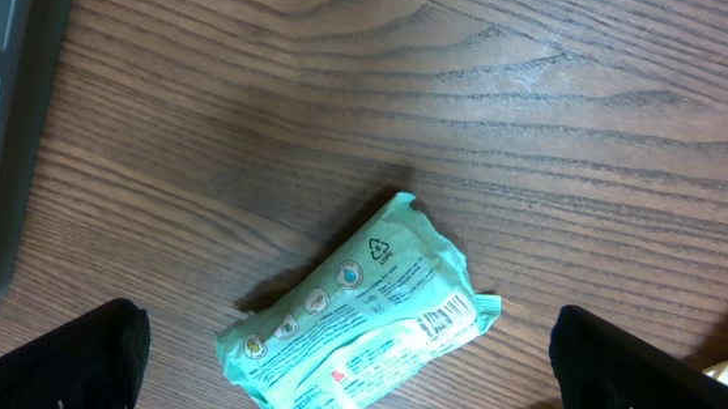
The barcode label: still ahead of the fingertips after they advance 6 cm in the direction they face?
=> Yes.
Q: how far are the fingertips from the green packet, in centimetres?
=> 10
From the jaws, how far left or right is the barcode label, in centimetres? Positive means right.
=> 5
